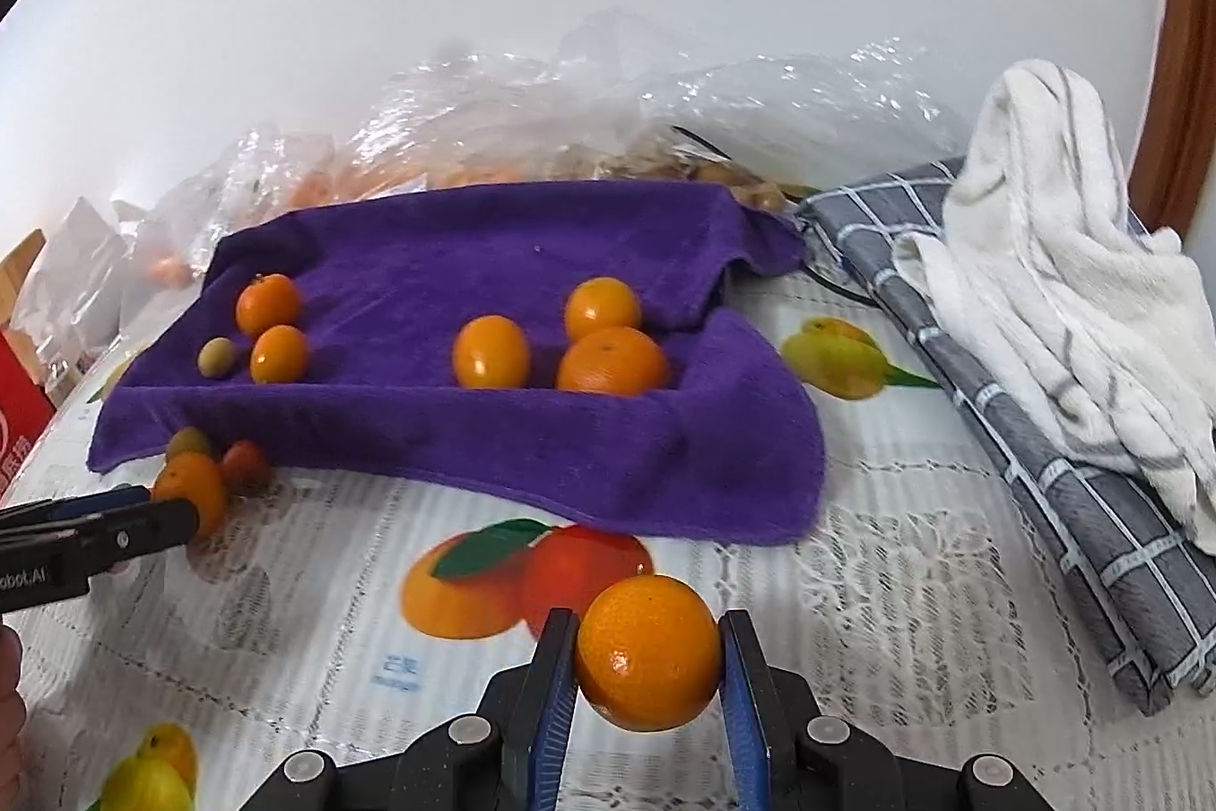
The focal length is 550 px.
1. If the photo were rotated 360 degrees, which side would the white towel seen at (1088, 318) end up on, right or left?
Right
2. Does dragging the white towel seen at (1088, 318) rightward take it away from the middle of the image?
Yes
